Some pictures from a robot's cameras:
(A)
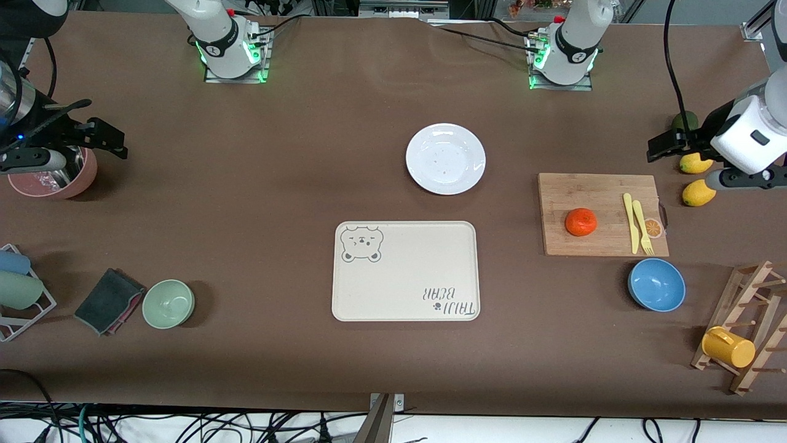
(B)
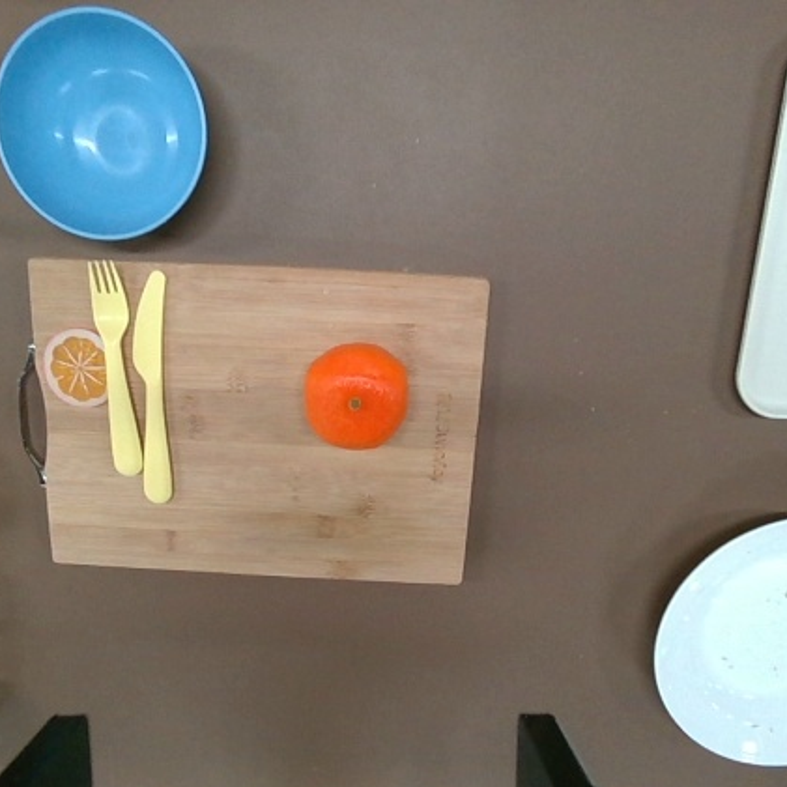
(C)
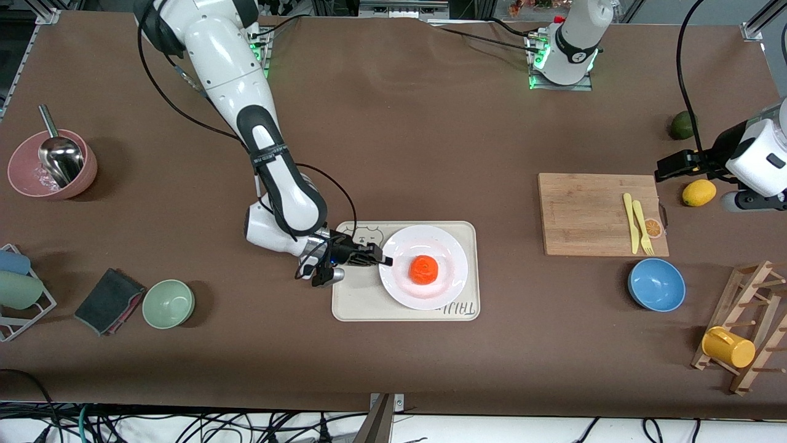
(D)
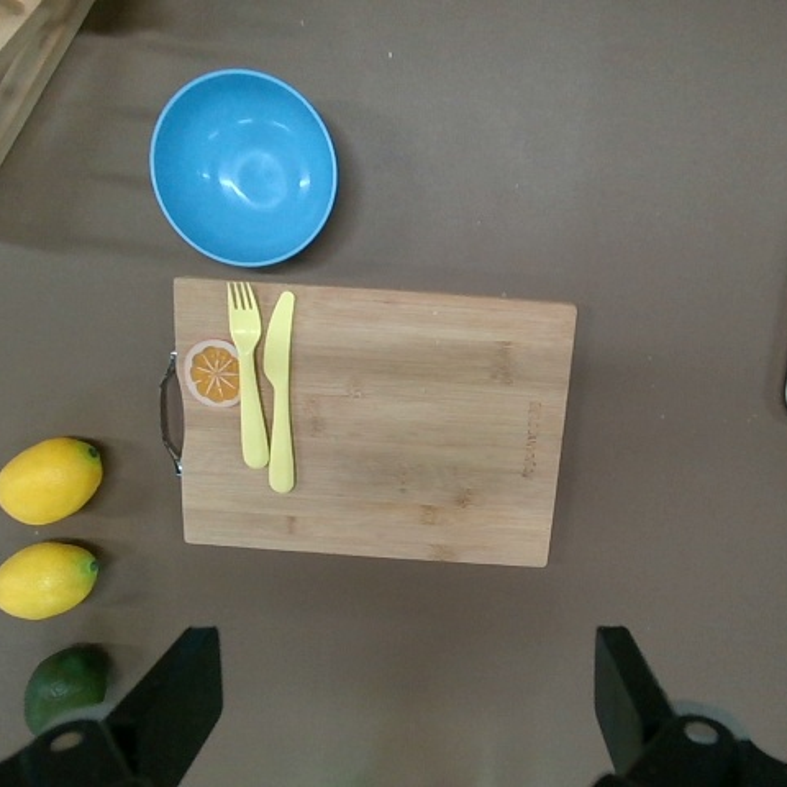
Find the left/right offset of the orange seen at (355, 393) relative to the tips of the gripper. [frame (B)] 13 millimeters right
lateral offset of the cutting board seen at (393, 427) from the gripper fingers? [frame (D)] 37 millimeters left
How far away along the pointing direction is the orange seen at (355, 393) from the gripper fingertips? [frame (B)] 318 millimeters
